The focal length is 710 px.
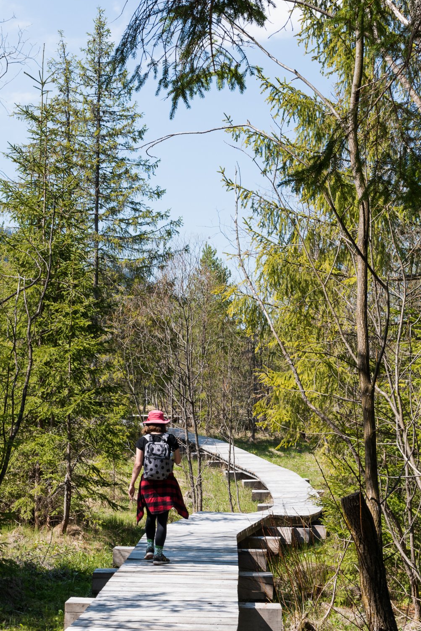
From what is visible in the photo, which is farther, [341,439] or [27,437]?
[27,437]

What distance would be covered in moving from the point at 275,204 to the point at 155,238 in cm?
1333

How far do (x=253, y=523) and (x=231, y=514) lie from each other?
1.18 m

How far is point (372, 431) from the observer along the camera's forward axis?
3360 millimetres

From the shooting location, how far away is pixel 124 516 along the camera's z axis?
13.2 m

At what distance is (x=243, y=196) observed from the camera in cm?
1050

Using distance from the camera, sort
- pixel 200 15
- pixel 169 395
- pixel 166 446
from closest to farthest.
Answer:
pixel 200 15 → pixel 166 446 → pixel 169 395

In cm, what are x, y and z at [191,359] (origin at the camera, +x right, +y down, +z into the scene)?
(-33, 76, 1219)

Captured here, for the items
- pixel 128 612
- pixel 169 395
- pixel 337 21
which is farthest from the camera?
pixel 169 395

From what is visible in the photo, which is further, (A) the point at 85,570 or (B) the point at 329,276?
(A) the point at 85,570

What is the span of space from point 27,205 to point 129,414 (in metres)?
3.82

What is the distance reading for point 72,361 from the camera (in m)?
11.5

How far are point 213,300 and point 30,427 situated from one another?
4955mm

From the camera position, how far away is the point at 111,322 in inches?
593

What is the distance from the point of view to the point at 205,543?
7946 millimetres

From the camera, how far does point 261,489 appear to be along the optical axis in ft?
45.5

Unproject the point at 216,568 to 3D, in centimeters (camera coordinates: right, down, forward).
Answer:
(6, 246, 683)

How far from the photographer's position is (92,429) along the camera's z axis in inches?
448

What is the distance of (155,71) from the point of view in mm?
4358

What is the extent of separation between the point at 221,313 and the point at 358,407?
1365 cm

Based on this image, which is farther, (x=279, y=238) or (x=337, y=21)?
(x=279, y=238)

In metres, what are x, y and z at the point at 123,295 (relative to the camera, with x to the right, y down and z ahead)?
(-2.42, -0.55, 19.75)

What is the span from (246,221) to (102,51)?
46.3 ft
